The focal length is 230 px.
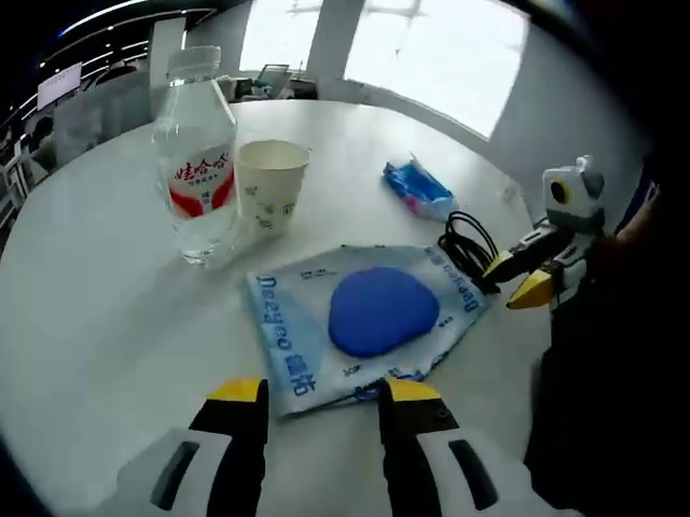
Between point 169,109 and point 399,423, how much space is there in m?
0.189

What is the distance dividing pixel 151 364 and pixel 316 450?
142 mm

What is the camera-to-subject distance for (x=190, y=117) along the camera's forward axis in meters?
0.090

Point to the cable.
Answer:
(467, 246)

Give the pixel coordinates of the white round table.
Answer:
(97, 323)

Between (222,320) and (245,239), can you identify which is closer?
(222,320)

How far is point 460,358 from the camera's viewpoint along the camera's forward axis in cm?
18.0

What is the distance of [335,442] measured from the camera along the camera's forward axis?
0.126 m

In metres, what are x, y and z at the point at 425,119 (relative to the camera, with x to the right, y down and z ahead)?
(0.844, -1.415, 1.641)

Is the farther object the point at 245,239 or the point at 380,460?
the point at 245,239

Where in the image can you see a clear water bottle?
[196, 162]

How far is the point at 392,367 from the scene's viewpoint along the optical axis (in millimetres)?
161

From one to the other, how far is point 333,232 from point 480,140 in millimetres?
1967

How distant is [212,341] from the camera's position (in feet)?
0.501

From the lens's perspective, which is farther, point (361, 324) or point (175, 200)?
point (361, 324)

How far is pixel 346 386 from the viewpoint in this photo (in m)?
0.146

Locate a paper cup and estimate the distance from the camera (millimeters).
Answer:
[270, 183], 166 millimeters

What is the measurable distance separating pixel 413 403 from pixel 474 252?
0.267 m

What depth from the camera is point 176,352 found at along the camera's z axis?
0.457 ft

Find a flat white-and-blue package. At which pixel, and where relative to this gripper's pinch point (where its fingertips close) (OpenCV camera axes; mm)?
[291, 323], offset (-29, -12, 41)

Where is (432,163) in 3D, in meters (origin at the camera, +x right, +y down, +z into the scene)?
(0.242, -0.266, 0.476)

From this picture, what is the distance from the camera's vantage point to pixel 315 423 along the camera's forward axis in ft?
0.433
